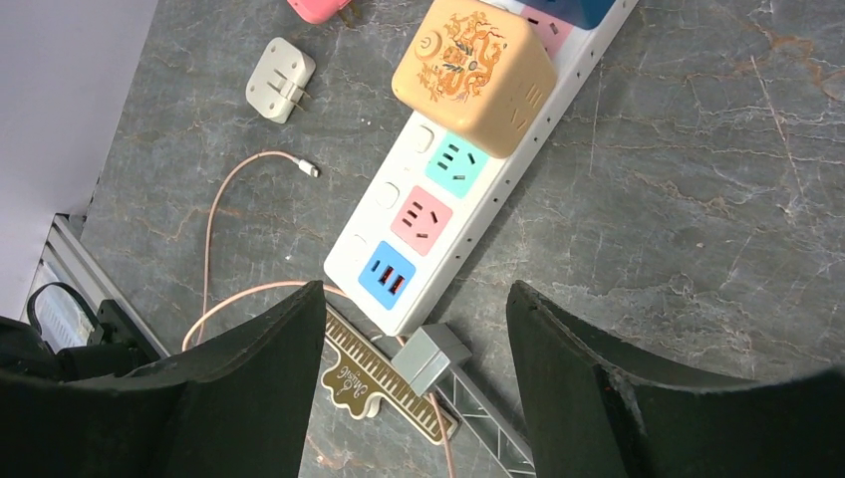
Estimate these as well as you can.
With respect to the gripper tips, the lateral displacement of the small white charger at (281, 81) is 119 mm to the left.
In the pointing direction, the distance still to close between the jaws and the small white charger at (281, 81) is 260 mm.
